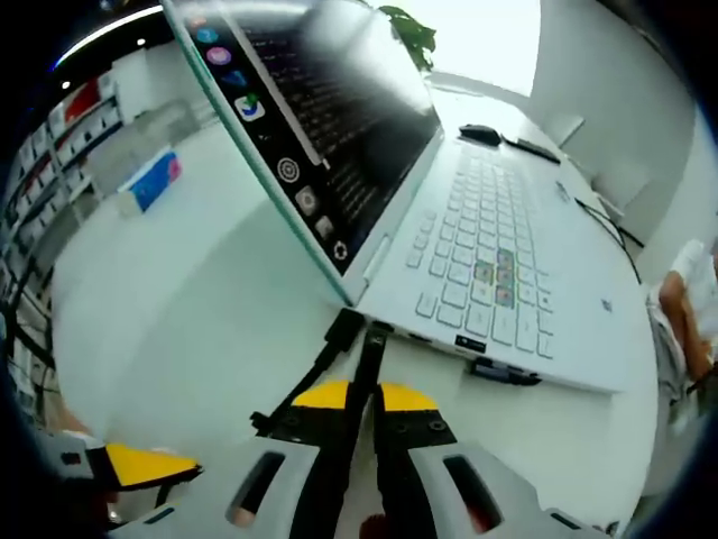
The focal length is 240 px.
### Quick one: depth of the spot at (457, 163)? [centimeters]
about 26.7 centimeters

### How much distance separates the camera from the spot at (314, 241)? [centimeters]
about 10.8 centimeters

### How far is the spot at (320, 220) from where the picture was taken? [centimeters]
about 11.1 centimeters

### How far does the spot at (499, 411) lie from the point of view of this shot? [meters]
about 0.112 meters

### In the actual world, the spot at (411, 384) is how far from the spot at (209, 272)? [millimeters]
about 186 millimeters

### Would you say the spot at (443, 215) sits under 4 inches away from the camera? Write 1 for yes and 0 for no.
0

